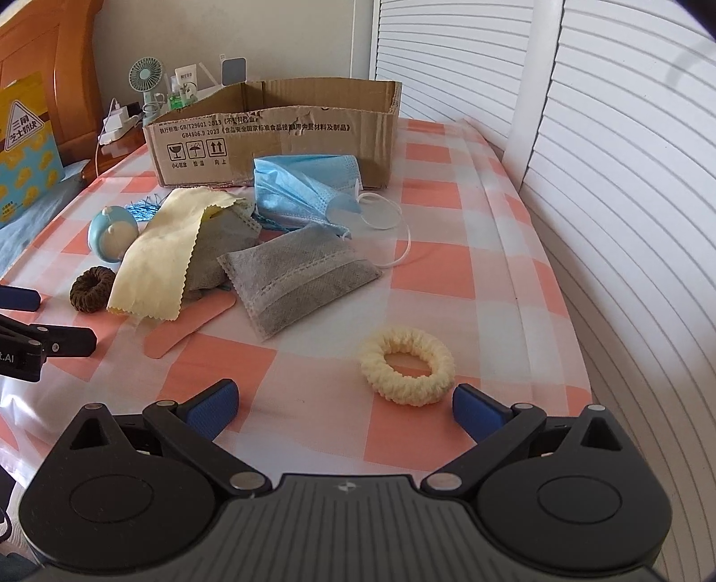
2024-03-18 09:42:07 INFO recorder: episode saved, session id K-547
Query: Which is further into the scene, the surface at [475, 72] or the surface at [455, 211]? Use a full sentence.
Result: In this photo, of the surface at [475, 72] and the surface at [455, 211], the more distant one is the surface at [475, 72].
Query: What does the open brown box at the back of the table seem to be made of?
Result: It seems to be made of cardboard.
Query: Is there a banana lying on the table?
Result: No, there is no banana on the table.
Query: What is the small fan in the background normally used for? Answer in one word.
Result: Cooling
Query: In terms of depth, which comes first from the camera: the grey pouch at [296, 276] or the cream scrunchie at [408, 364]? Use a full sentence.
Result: Between the cream scrunchie at [408, 364] and the grey pouch at [296, 276], the nearer to the camera turns out to be the cream scrunchie.
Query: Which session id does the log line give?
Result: The session id is K-547.
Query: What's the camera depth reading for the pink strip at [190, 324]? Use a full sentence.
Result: In this image, the depth of the pink strip at [190, 324] is roughly 18 centimetres.
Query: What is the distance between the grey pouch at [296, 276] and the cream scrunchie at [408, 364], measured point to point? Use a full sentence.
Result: The vector from the grey pouch at [296, 276] to the cream scrunchie at [408, 364] has a length of 8 centimetres.
